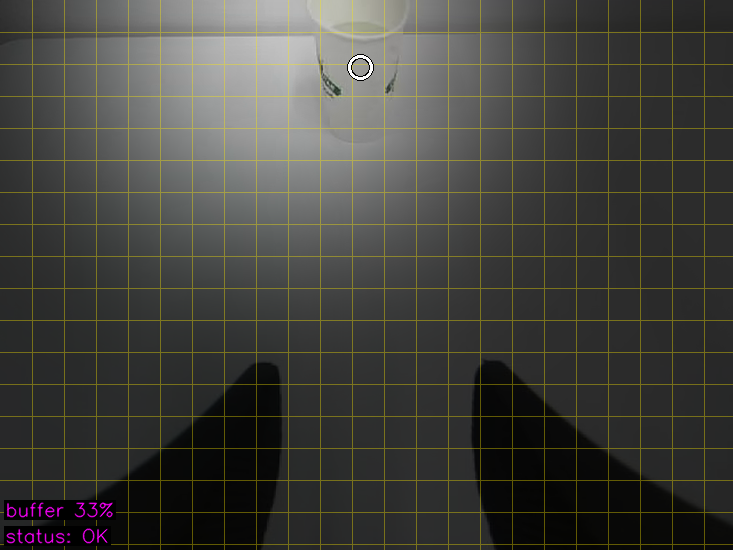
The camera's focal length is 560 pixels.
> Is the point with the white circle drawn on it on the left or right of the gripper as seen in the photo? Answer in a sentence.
The answer is left.
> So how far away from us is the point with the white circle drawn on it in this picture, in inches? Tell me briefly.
Approximately 17.6 in.
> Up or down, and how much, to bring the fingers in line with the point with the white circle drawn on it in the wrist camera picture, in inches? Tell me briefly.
Roughly 2.2 in up.
